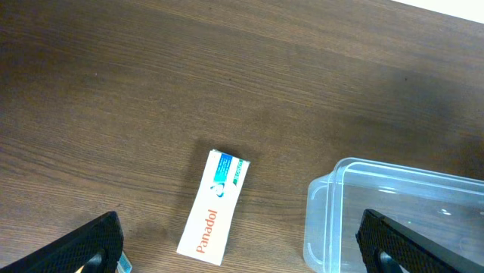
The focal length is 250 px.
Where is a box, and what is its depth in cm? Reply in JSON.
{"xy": [202, 243], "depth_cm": 27.2}
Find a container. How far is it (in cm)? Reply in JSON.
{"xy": [432, 201], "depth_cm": 35.4}
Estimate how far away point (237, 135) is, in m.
0.34
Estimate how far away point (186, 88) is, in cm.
35.2
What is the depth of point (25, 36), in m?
0.34
